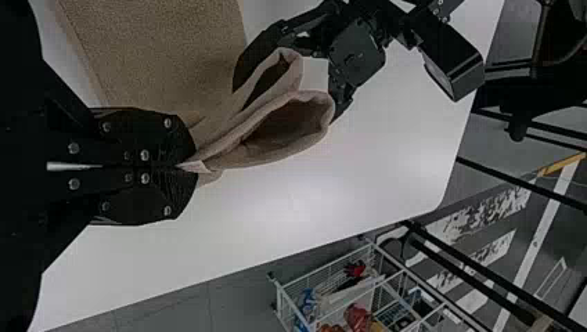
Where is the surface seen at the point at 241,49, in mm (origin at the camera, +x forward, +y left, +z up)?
(377, 71, 146)

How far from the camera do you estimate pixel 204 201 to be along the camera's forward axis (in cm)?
42.7

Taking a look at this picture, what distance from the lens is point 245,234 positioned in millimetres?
485

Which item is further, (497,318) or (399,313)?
(497,318)

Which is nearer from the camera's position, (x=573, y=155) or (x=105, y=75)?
(x=105, y=75)

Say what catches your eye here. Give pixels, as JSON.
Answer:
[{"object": "pale scrap", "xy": [194, 166]}]

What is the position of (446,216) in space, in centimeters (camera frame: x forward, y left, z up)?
(265.9, -131.9, -46.1)

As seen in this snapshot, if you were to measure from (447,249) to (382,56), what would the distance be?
6.373 ft

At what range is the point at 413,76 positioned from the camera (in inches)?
21.96

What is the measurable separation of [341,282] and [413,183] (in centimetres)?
141.6

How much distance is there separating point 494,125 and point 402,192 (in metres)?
2.433

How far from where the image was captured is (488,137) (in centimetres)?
259.3

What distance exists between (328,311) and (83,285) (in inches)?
66.38

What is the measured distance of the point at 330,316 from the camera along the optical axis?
1548mm

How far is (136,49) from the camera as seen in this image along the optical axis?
1.046 ft

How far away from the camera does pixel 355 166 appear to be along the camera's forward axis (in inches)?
22.18

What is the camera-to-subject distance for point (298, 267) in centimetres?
178.4

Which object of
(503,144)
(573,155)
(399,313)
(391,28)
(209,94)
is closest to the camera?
(391,28)
